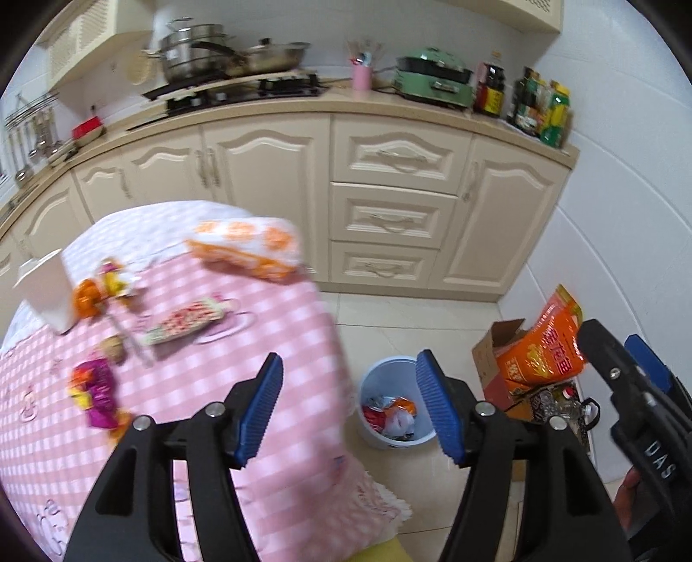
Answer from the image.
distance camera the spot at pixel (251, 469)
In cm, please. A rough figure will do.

I'd say 13 cm.

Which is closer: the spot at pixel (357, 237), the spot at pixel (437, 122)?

The nearer one is the spot at pixel (437, 122).

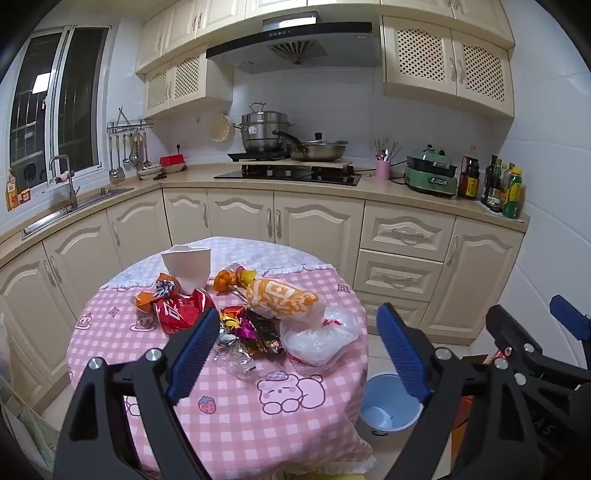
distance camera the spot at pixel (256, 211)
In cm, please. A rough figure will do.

I'd say 108 cm.

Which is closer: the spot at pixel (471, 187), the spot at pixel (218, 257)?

The nearer one is the spot at pixel (218, 257).

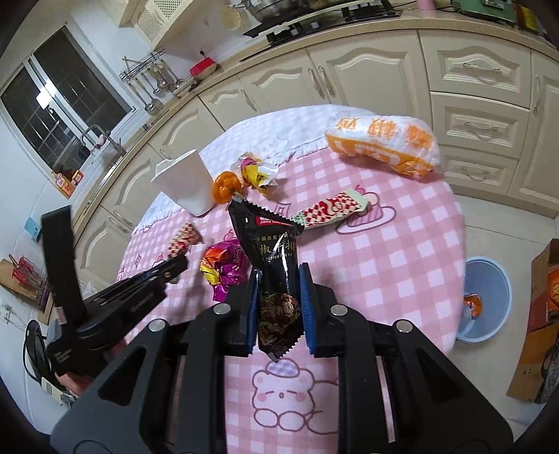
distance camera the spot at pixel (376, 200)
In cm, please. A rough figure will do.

I'd say 18 cm.

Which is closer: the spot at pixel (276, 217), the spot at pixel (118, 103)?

The nearer one is the spot at pixel (276, 217).

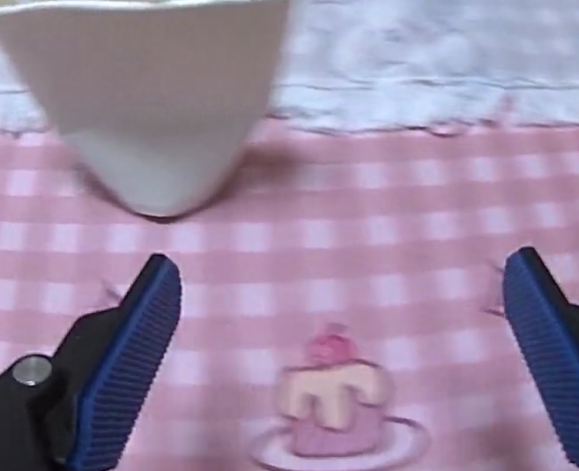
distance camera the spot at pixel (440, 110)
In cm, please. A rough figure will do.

I'd say 23 cm.

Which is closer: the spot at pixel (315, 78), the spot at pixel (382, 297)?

The nearer one is the spot at pixel (382, 297).

